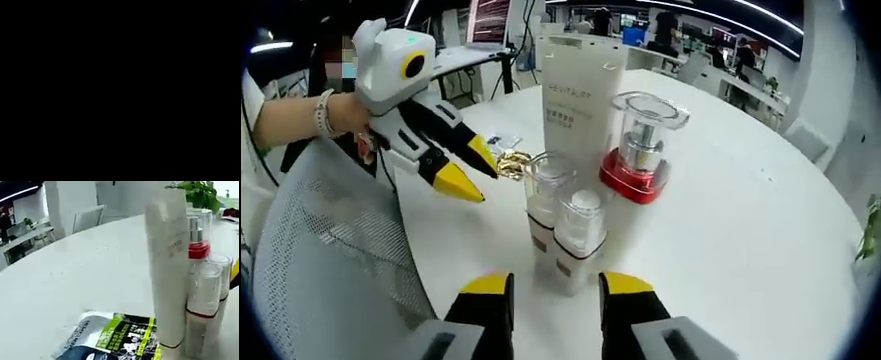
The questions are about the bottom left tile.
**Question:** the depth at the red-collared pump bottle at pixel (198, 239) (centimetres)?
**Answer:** 15.8 cm

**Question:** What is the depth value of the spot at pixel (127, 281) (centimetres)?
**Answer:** 38.3 cm

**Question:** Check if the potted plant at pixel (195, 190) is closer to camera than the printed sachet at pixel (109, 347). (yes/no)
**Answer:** no

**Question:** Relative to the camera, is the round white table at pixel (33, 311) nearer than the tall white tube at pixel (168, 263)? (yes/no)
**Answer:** no

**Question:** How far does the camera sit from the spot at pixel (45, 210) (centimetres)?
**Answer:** 524.0 cm

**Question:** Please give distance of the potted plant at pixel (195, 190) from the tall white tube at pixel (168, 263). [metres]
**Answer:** 0.902 m

